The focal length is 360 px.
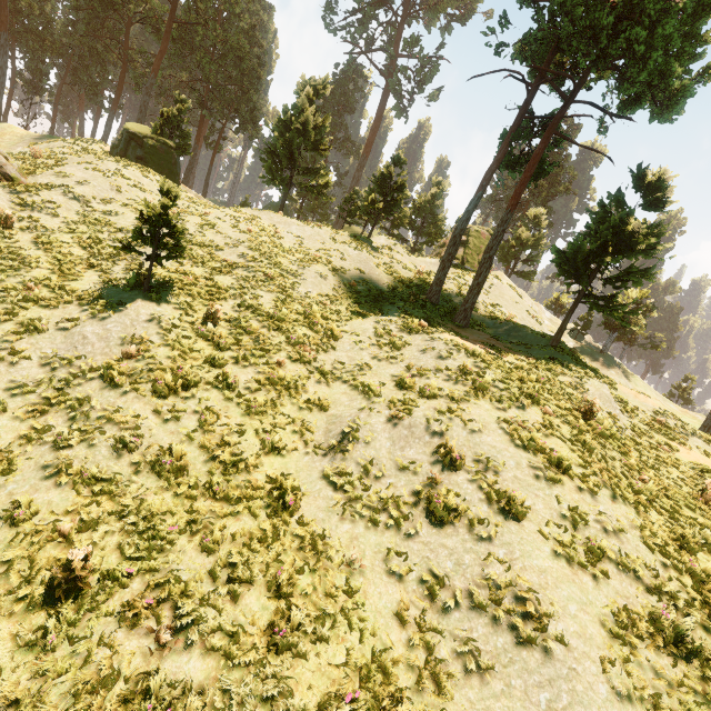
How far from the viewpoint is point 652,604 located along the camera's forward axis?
6.68 metres

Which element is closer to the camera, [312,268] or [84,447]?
[84,447]

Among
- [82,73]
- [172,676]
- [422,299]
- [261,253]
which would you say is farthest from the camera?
[82,73]

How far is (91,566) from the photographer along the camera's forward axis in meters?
5.92

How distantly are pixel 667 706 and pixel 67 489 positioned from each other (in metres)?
10.9

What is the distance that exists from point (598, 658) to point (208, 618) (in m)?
6.10

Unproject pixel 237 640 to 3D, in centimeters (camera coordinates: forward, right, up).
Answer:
(522, -174, -418)

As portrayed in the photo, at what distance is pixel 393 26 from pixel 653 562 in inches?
2666

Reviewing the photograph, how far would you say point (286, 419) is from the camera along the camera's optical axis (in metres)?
9.57

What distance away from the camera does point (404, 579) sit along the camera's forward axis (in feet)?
21.2

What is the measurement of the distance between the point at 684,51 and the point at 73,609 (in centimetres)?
2620

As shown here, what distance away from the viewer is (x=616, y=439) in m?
11.4

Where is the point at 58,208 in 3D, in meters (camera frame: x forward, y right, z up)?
(16.02, -13.39, 6.63)

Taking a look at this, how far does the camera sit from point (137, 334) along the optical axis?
1077cm

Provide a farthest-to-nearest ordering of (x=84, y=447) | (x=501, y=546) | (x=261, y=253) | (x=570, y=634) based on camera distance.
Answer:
1. (x=261, y=253)
2. (x=84, y=447)
3. (x=501, y=546)
4. (x=570, y=634)

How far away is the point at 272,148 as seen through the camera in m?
26.3

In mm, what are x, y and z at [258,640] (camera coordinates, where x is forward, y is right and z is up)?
(5273, -1442, -4227)

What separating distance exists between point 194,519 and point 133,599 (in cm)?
153

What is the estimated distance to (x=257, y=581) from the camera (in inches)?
235

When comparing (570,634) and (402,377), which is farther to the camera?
(402,377)

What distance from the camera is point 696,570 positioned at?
7.26m

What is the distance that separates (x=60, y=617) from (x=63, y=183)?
20.6m

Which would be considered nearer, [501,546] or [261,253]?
[501,546]
